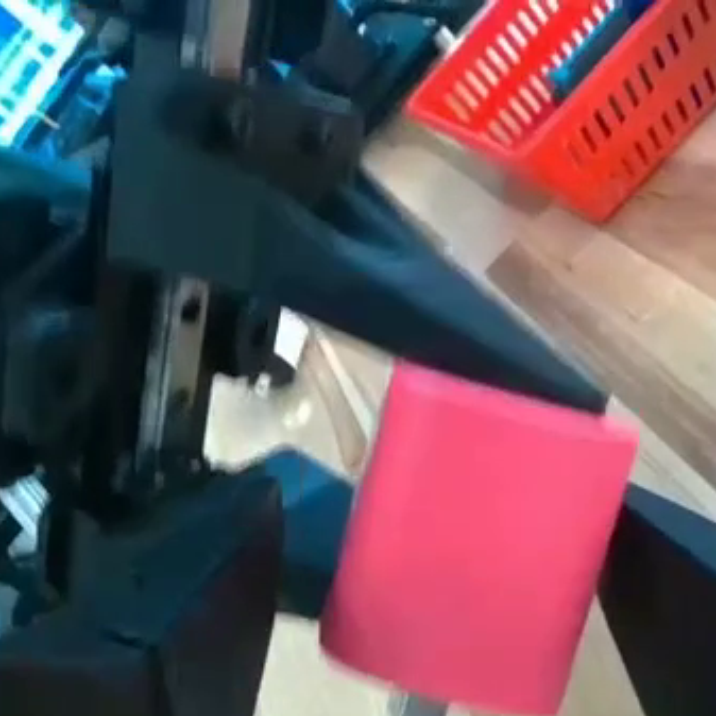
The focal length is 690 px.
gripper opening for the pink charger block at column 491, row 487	3.1 centimetres.
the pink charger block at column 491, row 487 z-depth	8.3 centimetres.
